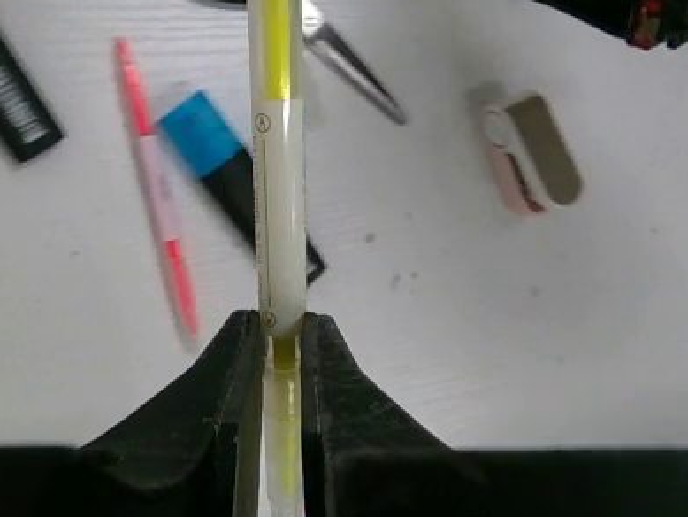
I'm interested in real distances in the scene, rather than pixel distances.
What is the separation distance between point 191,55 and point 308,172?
7.9cm

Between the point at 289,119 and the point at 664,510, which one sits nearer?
the point at 664,510

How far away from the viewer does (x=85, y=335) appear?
0.307 meters

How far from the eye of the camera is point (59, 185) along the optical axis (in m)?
0.299

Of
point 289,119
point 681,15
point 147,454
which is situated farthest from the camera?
point 681,15

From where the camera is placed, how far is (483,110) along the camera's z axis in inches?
14.53

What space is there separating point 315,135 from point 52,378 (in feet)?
0.552

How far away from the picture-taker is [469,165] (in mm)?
380

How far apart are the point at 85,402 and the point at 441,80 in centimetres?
24.1

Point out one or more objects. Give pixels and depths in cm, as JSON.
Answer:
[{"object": "blue highlighter", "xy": [207, 144], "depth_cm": 30.9}, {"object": "yellow pencil", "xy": [280, 153], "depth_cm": 12.9}]

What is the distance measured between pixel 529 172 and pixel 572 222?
2.70 inches

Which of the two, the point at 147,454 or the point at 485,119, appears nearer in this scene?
the point at 147,454

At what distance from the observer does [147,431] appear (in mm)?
83

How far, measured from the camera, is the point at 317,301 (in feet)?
1.149

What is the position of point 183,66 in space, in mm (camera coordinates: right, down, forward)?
(-75, -89, 317)

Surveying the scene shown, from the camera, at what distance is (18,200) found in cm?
29.3

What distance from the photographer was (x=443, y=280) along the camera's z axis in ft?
1.240

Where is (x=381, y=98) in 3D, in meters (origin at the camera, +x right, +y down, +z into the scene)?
(0.019, -0.082, 0.357)
